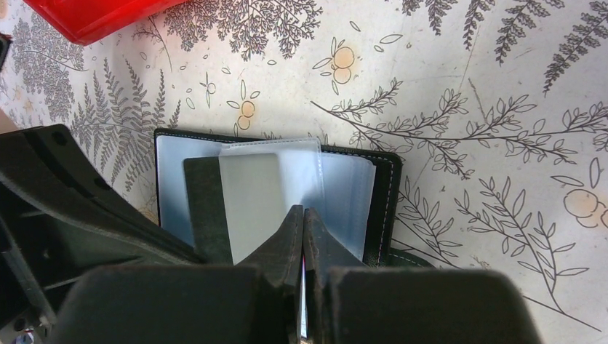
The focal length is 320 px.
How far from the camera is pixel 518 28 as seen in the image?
0.109 metres

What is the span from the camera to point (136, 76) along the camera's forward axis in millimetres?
226

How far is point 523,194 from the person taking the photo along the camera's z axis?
4.39 inches

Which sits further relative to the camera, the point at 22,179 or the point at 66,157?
the point at 66,157

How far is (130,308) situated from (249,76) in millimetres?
157

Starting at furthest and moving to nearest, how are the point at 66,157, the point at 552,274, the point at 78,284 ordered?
1. the point at 66,157
2. the point at 552,274
3. the point at 78,284

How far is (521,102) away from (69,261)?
0.728 feet

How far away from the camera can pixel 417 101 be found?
0.128 m

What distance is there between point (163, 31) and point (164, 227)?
12.9 centimetres

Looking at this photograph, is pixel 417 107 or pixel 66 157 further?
pixel 66 157

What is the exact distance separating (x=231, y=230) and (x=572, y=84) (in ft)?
0.510

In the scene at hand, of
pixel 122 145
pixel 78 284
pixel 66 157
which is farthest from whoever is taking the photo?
pixel 122 145

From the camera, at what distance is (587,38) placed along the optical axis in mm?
100

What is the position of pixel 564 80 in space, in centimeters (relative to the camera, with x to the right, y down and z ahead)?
(8.7, -3.0, 10.3)

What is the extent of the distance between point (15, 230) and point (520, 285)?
219 millimetres

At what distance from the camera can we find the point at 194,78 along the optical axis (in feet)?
0.639

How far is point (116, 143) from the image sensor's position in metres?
0.247

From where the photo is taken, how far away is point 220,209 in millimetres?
168

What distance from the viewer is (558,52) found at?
0.103 m

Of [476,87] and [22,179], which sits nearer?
[476,87]

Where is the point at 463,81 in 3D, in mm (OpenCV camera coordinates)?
(61, -35, 119)

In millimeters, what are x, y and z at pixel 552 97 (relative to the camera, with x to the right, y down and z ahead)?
(84, -25, 105)

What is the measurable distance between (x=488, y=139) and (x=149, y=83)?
21.0 cm
